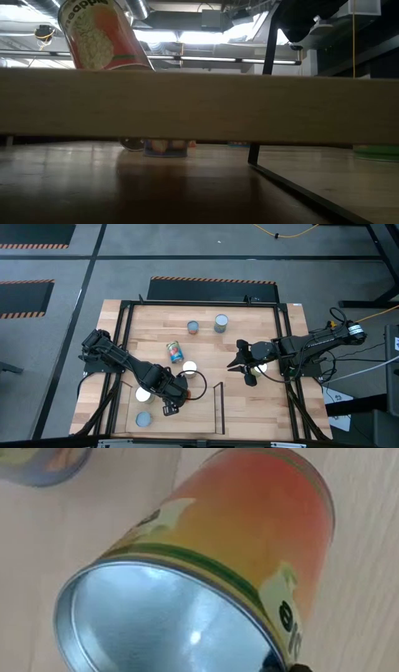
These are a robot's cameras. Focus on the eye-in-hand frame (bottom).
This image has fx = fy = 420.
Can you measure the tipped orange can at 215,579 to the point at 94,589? 4.3 cm
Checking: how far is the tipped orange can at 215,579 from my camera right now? 9.4 cm
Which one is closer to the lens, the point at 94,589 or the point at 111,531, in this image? The point at 94,589
